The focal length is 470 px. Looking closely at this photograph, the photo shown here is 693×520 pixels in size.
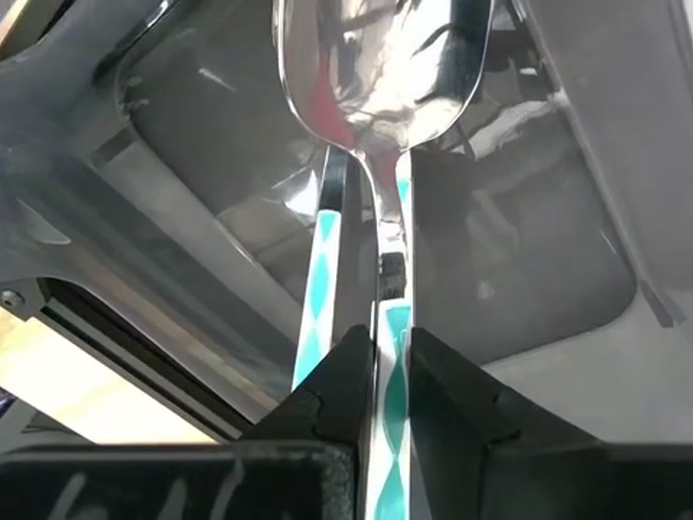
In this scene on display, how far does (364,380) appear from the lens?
0.077 metres

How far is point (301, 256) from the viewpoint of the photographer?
183 mm

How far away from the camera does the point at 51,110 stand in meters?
0.141

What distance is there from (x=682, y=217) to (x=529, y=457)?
13.8 centimetres

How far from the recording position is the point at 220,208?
17.3 centimetres

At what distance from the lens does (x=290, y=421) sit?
63 millimetres

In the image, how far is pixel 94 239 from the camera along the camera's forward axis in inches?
6.71

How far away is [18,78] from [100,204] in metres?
0.048

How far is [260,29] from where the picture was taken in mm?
133

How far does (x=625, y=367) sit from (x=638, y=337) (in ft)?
0.063

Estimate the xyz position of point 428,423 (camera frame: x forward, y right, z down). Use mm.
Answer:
(87, 15, 31)

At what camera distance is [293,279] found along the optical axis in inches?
7.50

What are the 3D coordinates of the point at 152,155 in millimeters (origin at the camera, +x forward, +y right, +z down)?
(163, -68, -36)

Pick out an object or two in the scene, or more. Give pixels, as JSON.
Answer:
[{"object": "patterned-handle spoon", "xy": [376, 174]}]

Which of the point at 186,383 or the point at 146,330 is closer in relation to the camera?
the point at 146,330

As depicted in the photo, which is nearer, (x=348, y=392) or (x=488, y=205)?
(x=348, y=392)

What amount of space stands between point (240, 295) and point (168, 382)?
2.53 inches

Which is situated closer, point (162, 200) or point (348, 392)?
point (348, 392)
